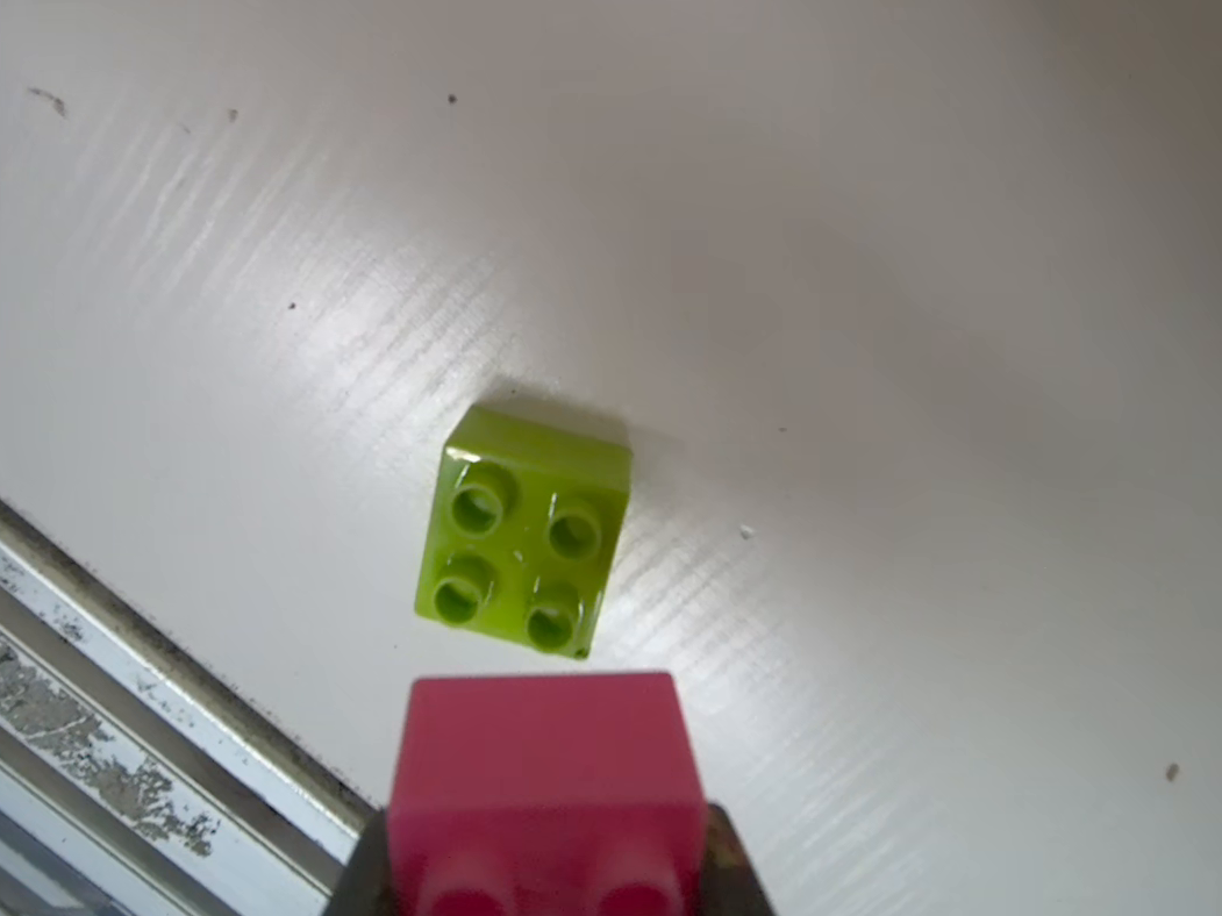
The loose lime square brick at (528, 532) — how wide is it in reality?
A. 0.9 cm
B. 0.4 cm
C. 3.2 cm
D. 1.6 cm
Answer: C
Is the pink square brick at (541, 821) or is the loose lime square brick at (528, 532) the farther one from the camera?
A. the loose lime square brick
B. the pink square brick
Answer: A
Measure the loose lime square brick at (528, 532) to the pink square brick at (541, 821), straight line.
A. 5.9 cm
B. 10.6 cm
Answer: A
